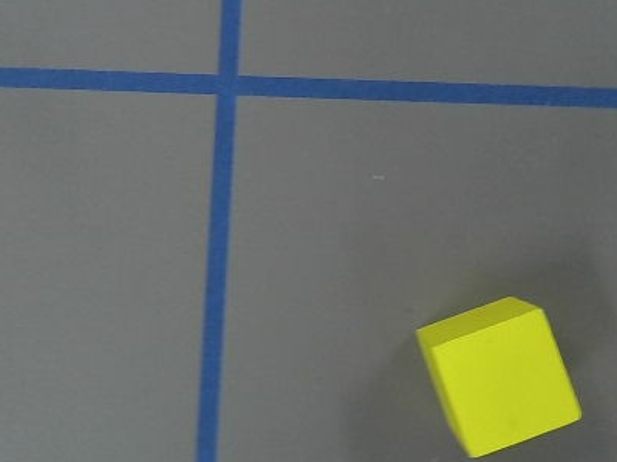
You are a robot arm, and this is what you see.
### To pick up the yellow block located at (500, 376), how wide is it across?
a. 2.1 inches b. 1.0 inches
a

